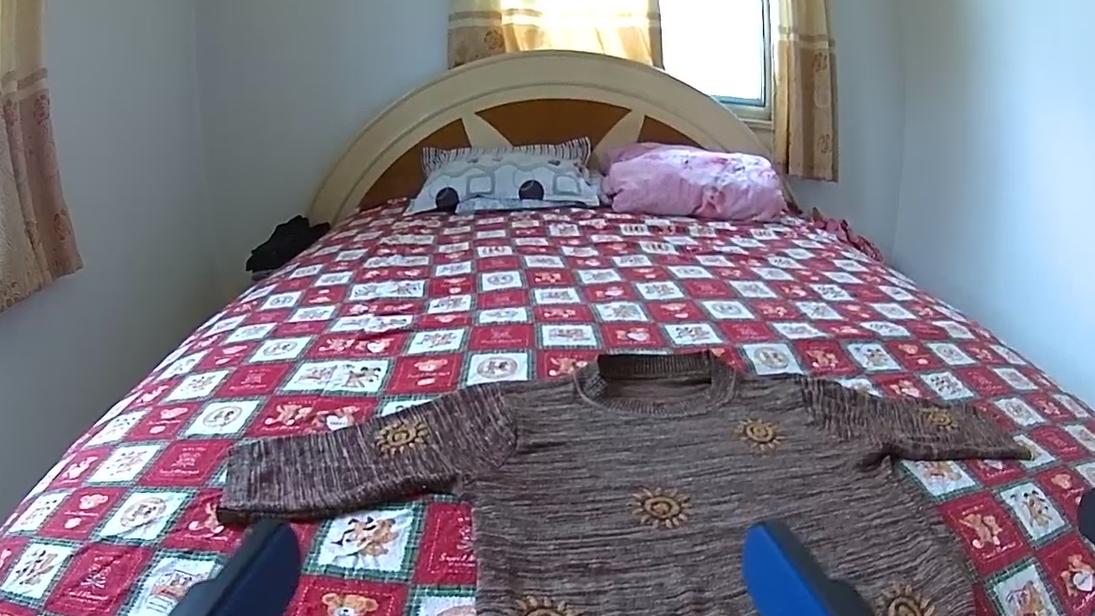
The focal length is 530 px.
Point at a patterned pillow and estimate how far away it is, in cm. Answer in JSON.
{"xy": [502, 183], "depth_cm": 161.6}
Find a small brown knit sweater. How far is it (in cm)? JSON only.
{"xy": [664, 561], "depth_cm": 37.4}
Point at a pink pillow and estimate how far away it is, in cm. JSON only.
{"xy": [694, 189], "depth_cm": 148.3}
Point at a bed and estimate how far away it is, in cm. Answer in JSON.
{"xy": [448, 335], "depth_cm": 76.6}
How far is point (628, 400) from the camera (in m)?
0.59
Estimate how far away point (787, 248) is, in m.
1.20
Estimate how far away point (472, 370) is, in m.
0.66
